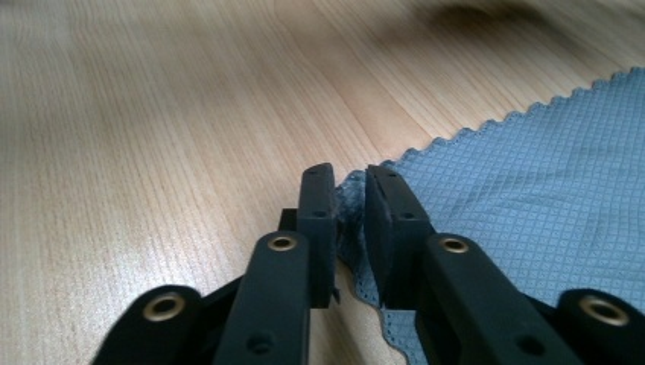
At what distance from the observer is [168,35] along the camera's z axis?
15.4cm

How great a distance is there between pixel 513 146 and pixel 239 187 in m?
0.110

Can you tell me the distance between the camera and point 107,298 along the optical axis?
0.096 metres

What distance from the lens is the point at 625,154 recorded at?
0.137 metres

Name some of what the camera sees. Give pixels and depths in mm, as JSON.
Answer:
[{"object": "cloth", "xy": [534, 169], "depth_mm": 130}]

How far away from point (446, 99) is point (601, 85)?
80 millimetres

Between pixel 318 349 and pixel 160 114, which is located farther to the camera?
pixel 160 114

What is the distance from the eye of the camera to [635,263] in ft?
0.371

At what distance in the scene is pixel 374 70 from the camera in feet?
0.496

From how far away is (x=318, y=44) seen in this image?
0.516 feet

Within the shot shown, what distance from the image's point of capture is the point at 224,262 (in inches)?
4.08

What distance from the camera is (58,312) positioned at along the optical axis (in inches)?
3.68

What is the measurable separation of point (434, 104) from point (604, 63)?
0.327 feet

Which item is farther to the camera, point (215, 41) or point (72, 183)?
point (215, 41)

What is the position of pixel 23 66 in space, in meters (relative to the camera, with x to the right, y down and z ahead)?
(-0.126, -0.049, 0.138)

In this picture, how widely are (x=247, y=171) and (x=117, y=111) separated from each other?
0.195ft

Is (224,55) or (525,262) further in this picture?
(224,55)

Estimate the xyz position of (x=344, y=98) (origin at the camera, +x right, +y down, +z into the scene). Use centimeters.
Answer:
(1.0, -3.6, 14.1)
